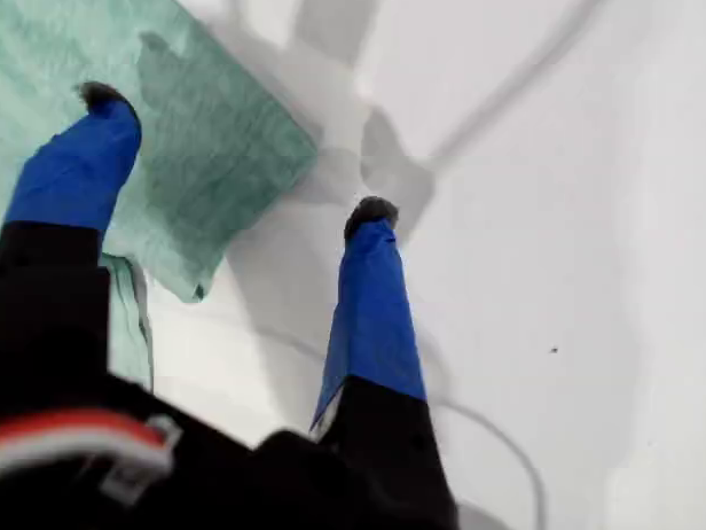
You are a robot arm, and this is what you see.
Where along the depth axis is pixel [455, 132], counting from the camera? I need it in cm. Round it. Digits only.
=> 23
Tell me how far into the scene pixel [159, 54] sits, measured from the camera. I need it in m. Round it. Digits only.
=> 0.23
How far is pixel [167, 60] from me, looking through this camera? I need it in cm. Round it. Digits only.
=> 23
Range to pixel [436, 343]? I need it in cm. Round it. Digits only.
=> 27
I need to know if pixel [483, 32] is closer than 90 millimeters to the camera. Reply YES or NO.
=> NO.
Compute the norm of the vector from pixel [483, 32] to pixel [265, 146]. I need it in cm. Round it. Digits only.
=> 10
